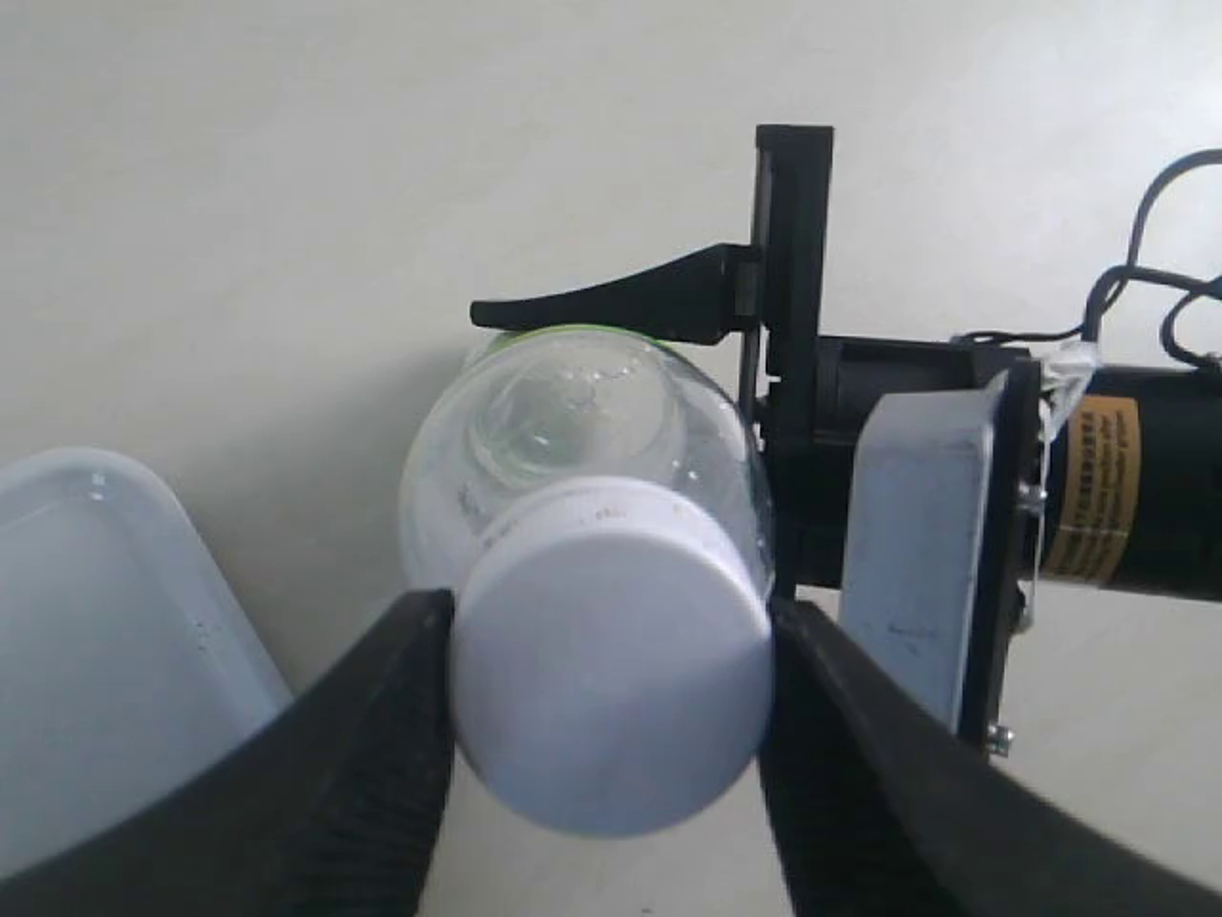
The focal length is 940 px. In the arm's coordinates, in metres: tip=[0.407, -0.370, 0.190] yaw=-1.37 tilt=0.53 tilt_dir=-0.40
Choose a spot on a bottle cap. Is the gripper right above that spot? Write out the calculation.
Bottle cap: pixel (611, 660)
Going straight down, the gripper lands at: (419, 555)
Offset right in the image: about -0.007 m (as if seen from straight overhead; perspective puts the point's pixel right of the landing spot)
Offset up in the image: about 0.005 m (as if seen from straight overhead; perspective puts the point's pixel below the landing spot)
Image right, in the arm's axes = (cos(yaw), sin(yaw)) = (cos(-1.37), sin(-1.37)) = (0.199, -0.980)
Image up, in the arm's axes = (-sin(yaw), cos(yaw)) = (0.980, 0.199)
Move = offset right * image right + offset up * image up = -0.007 * (0.199, -0.980) + 0.005 * (0.980, 0.199) = (0.004, 0.008) m
New position = tip + move = (0.407, -0.370) + (0.004, 0.008) = (0.411, -0.362) m
Distance to move = sqrt(0.004^2 + 0.008^2) = 0.009 m
Lined up (within 0.02 m)? 0.009 < 0.02, so yes
